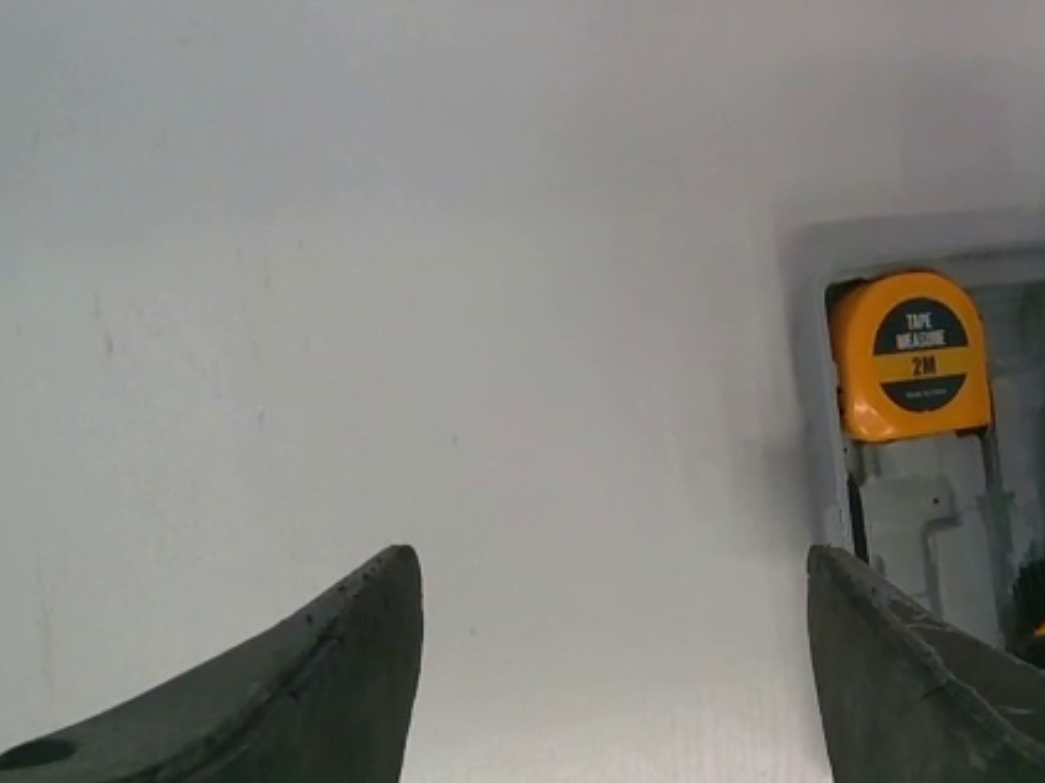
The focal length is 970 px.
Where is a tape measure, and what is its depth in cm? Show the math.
Location: (907, 330)
Opposite edges: (900, 275), (919, 435)
Span in the image = sqrt((919 - 900)^2 + (435 - 275)^2) = 161 px
Actual span ≈ 5.7 cm
Depth = focal length * actual span / span in the image = 970 * 5.7 / 161 = 34.3 cm
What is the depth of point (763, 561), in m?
0.351
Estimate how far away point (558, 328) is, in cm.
32.6
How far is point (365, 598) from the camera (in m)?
0.120
